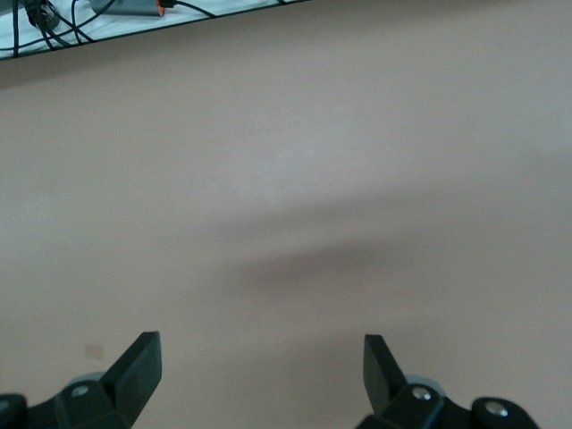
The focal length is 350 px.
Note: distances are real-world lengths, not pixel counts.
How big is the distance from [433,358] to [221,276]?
35.3cm

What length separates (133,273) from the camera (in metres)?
0.53

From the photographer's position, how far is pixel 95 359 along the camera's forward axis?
1.793ft

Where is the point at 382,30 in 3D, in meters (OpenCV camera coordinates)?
(0.134, -0.262, 0.486)

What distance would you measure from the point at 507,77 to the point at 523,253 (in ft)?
0.84

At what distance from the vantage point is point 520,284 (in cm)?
51.6

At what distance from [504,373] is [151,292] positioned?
56.1 centimetres

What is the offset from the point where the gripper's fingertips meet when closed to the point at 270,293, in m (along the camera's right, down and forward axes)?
(-0.017, 0.059, 0.365)

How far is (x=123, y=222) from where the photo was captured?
1.719 ft

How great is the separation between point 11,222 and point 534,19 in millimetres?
826

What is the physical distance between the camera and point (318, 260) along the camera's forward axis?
52.1 centimetres

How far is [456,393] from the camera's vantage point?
53.7 cm

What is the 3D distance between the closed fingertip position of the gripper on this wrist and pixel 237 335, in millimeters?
399

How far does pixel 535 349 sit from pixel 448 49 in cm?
46.9

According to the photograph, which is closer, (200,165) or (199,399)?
(200,165)

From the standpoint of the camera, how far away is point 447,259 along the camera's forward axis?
516 millimetres

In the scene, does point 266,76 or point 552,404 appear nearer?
point 266,76

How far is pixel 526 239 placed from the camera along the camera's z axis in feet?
1.67

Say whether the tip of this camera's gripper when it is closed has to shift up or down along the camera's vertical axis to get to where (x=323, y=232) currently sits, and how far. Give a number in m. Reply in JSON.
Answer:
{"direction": "up", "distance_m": 0.035}

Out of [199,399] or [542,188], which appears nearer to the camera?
[542,188]

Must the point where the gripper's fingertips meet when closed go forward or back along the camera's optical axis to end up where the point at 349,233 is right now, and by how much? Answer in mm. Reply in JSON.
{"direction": "forward", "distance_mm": 352}

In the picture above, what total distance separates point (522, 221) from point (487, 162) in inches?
4.06

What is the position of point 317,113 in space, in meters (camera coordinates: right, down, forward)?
(0.043, -0.149, 0.500)

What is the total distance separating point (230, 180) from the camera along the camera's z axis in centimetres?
51.3

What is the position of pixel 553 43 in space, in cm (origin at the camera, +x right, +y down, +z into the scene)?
(37.2, -24.2, 48.2)
